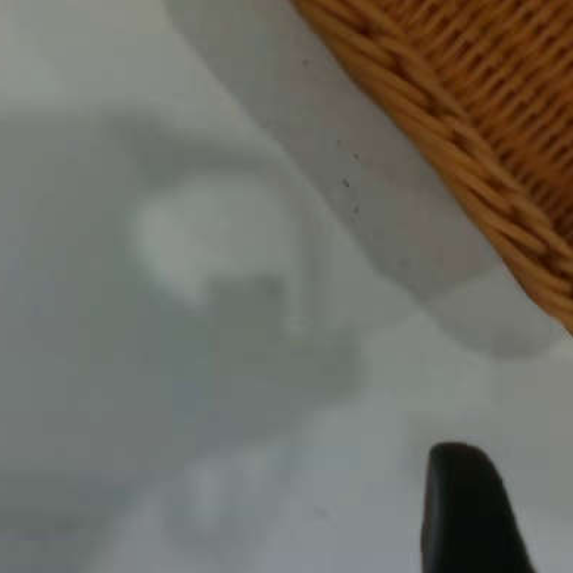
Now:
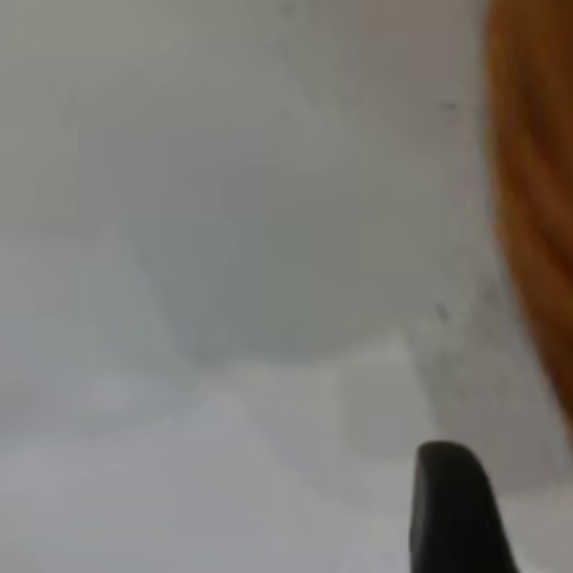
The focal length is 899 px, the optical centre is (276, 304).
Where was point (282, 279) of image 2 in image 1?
[254, 187]
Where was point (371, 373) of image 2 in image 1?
[328, 236]
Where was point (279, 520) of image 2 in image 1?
[304, 356]
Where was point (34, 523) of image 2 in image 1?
[149, 389]
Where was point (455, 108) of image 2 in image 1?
[319, 62]
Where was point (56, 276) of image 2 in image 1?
[124, 214]
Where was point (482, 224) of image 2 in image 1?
[360, 126]
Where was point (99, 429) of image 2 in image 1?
[173, 311]
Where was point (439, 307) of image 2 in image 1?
[354, 183]
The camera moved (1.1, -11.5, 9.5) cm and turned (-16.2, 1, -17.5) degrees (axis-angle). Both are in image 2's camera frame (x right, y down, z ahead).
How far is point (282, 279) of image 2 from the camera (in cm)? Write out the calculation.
Match in image 1: (254, 187)
Lens distortion: small
Corrected for the turn = (254, 187) rotated by (16.2, -1, 17.5) degrees = (316, -89)
Disparity in y = -89 - 279 = -368 px
Pixels from centre = -89 - 304 = -393 px
Depth = (focal length * move down - pixels from centre * move ahead) / disparity = (899 * (-11.5) - (-393) * 9.5) / (-368) = (-10338.5 - (-3733.5)) / (-368) = -6605 / (-368) = 17.9 cm
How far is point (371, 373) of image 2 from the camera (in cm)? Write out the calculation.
Match in image 1: (328, 236)
Lens distortion: small
Corrected for the turn = (328, 236) rotated by (16.2, -1, 17.5) degrees = (375, -10)
Disparity in y = -10 - 373 = -383 px
Pixels from centre = -10 - 304 = -314 px
Depth = (focal length * move down - pixels from centre * move ahead) / disparity = (899 * (-11.5) - (-314) * 9.5) / (-383) = (-10338.5 - (-2983)) / (-383) = -7355.5 / (-383) = 19.2 cm
